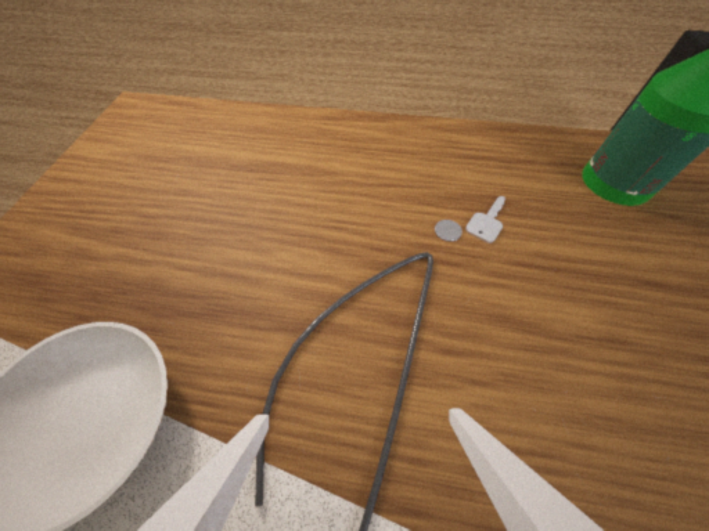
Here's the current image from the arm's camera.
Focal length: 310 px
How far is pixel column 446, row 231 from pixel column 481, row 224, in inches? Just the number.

1.3

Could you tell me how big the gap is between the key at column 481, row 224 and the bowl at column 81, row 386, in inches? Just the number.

10.3

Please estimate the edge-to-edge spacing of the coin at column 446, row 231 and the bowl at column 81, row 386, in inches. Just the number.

9.3

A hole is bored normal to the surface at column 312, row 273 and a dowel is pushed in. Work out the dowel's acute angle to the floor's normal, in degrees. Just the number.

0

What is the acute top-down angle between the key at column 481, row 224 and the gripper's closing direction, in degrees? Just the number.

52

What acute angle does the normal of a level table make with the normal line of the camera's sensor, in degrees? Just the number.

32

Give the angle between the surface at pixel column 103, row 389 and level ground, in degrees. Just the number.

0

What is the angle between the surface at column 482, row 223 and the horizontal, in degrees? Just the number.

0

